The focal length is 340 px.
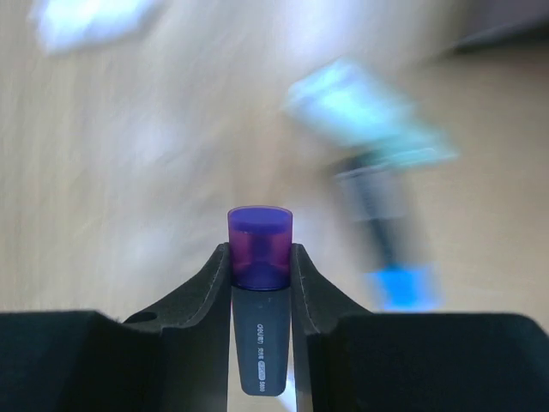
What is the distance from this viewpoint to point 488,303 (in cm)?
24.4

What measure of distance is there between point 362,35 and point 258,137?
8.1 cm

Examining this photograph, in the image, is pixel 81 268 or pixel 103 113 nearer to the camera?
pixel 103 113

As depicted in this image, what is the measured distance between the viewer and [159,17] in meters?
0.177

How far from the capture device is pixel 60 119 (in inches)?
7.49

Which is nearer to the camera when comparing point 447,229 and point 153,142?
point 153,142

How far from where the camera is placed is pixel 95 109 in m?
0.190

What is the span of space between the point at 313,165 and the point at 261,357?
0.116 meters

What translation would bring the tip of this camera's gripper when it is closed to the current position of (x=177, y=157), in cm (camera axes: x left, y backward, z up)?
(5.3, -5.1, 5.0)

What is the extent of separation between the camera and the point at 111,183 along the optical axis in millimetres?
203

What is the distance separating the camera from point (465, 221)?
22.3cm

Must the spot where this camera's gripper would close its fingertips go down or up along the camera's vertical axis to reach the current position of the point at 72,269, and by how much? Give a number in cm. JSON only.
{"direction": "down", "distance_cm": 2.1}

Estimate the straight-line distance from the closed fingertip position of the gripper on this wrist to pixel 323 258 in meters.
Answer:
0.087

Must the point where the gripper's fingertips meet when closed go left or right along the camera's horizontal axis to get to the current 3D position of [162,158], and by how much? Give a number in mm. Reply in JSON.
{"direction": "left", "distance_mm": 62}

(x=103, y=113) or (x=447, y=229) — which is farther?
(x=447, y=229)

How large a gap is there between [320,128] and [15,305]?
23.3cm

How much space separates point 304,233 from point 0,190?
18.7 cm

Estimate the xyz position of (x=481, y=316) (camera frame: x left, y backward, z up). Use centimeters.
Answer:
(-2.1, -3.4, -1.1)

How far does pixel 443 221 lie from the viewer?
22.2cm

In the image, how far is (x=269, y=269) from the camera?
127 mm

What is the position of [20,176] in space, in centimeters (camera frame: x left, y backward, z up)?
(15.3, -19.9, 1.9)

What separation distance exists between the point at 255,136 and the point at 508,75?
15.3cm

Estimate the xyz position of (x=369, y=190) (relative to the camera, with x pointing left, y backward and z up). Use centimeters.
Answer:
(-5.6, -20.4, 1.1)

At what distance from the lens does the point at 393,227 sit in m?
0.222

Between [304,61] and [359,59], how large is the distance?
3.1 centimetres
